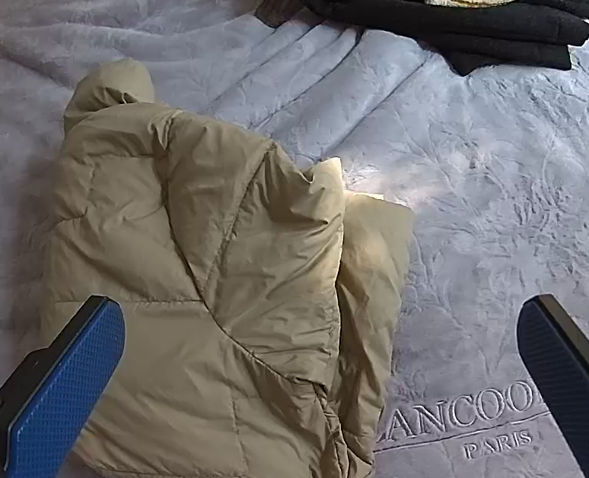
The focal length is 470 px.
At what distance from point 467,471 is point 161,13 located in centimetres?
67.7

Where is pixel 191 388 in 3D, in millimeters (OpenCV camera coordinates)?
(-74, 109, 321)

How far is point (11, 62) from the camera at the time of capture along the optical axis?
613 mm

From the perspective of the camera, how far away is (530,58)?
471 mm

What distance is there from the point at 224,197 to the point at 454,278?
0.201 metres

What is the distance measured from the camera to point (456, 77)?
48.4cm

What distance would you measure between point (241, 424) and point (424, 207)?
24.5cm

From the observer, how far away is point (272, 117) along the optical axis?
1.587 ft

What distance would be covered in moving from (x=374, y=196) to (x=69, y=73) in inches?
18.09

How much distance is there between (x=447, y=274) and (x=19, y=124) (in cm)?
56.0

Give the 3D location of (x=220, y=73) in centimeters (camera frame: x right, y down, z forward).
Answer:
(-9.1, -19.6, 53.1)

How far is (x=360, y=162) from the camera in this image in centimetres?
43.6

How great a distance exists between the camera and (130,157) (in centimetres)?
36.6

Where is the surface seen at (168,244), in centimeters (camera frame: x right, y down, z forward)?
(-9.7, 0.6, 35.2)

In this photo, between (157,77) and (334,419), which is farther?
(157,77)

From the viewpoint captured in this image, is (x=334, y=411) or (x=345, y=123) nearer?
(x=334, y=411)

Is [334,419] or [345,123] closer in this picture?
[334,419]

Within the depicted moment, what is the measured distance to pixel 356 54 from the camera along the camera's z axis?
0.497 metres

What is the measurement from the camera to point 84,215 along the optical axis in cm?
35.4

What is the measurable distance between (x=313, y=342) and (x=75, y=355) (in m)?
0.257

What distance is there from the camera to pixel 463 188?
1.360 ft
